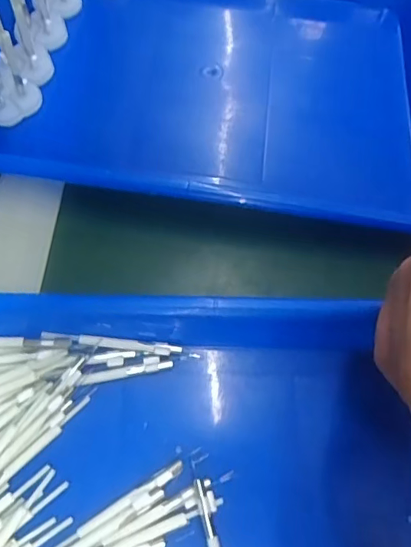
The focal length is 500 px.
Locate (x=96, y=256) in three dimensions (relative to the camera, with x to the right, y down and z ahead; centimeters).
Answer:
(-6.4, -1.1, 29.6)

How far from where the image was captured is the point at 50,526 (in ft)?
0.756

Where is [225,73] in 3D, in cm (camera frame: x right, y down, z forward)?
(1.4, -14.6, 35.1)

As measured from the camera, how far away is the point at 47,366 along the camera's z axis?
25.0 cm

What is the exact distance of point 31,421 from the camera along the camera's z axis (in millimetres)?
239

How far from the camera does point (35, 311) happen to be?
25.3 cm

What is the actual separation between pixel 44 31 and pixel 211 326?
0.244 m

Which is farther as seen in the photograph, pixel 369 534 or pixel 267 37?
pixel 267 37

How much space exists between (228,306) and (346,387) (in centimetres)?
7.4

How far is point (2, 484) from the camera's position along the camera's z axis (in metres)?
0.234

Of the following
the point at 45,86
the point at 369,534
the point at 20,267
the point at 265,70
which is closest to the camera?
the point at 369,534

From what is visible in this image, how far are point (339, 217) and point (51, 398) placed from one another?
0.596 ft

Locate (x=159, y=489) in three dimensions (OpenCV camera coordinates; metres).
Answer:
(-0.021, 0.097, 0.237)

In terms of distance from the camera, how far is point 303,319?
0.257 metres

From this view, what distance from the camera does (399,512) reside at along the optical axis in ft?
0.814

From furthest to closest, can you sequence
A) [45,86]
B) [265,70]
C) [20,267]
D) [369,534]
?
[265,70], [45,86], [20,267], [369,534]

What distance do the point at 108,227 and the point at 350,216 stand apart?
144 millimetres

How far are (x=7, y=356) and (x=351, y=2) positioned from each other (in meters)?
0.371

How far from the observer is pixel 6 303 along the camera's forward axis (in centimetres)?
25.0

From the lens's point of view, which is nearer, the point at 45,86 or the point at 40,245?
the point at 40,245

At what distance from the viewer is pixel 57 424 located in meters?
0.245

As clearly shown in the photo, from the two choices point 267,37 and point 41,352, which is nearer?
point 41,352

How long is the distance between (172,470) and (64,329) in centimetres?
8.5
